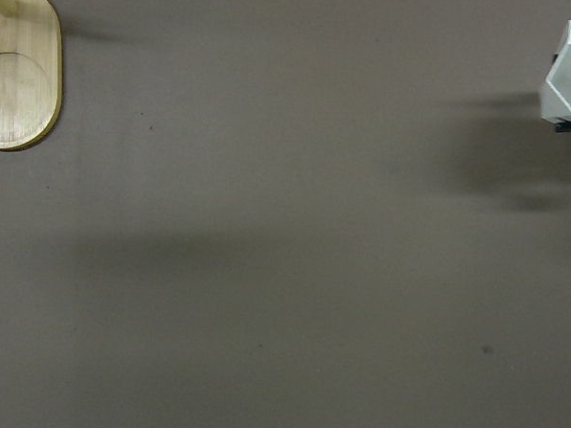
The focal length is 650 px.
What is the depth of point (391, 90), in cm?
86.7
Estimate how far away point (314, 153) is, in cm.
85.5
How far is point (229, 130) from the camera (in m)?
0.86
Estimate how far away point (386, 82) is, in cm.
86.9
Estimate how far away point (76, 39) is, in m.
0.87
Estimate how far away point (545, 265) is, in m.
0.85
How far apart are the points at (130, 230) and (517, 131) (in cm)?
52.2
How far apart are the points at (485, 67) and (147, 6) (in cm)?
46.2
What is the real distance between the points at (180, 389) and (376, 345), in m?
0.26
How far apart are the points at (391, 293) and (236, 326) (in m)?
0.20
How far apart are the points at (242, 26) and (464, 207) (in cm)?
38.2
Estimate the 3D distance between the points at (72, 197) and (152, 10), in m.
0.27
